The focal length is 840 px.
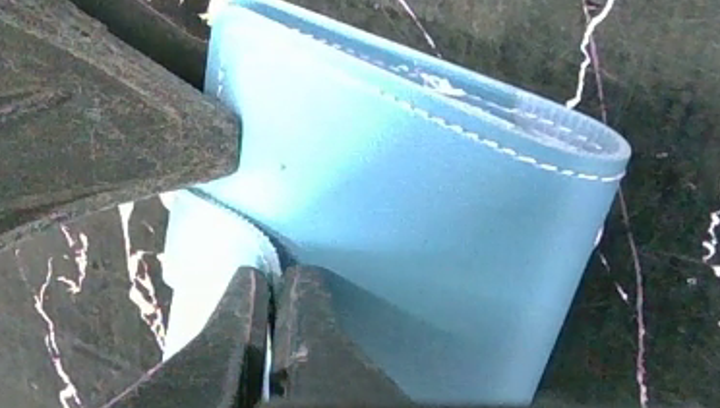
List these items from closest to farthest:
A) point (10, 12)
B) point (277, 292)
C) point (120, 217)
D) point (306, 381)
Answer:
point (306, 381), point (10, 12), point (277, 292), point (120, 217)

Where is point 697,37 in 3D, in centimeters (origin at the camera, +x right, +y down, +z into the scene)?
(4.8, -2.4, 12.2)

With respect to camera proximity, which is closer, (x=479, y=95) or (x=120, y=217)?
(x=479, y=95)

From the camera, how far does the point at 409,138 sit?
0.428 ft

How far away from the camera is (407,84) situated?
0.423ft

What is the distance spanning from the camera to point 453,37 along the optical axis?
5.51 inches

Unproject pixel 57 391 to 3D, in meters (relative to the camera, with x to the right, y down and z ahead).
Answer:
(-0.088, 0.054, 0.241)

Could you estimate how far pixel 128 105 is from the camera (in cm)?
13.2

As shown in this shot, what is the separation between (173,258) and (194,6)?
5.1 cm

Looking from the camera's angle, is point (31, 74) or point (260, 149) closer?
point (31, 74)

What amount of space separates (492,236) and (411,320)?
0.88 inches

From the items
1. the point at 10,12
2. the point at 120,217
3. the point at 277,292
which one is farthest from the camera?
the point at 120,217

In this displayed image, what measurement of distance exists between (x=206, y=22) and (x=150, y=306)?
0.08 meters

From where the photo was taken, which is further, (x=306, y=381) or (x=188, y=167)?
(x=188, y=167)

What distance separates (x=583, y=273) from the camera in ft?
0.47

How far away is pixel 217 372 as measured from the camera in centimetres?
9.3

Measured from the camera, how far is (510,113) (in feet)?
0.41

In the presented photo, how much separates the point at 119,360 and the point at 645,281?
0.457 ft

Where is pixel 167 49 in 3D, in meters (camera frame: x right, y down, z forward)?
(-0.036, -0.029, 0.154)

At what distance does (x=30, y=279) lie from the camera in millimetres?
227

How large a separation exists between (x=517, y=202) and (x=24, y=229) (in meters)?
0.08

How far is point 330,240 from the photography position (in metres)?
0.14

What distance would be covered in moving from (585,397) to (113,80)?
0.10 metres
